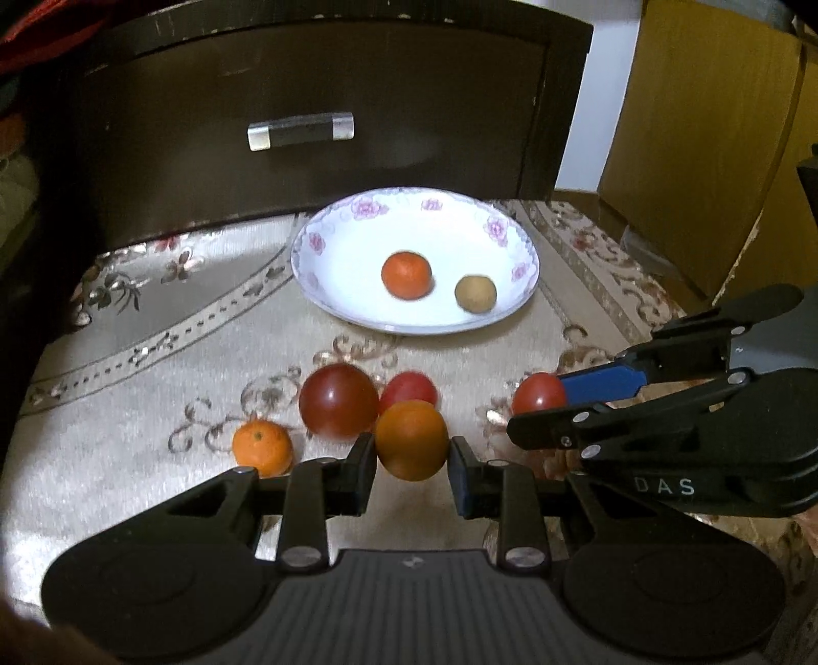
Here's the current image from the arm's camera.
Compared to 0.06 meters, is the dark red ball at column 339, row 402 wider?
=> no
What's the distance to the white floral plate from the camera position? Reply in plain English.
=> Close to 0.290 meters.
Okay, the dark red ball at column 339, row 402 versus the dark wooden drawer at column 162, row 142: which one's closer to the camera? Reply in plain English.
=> Closer: the dark red ball
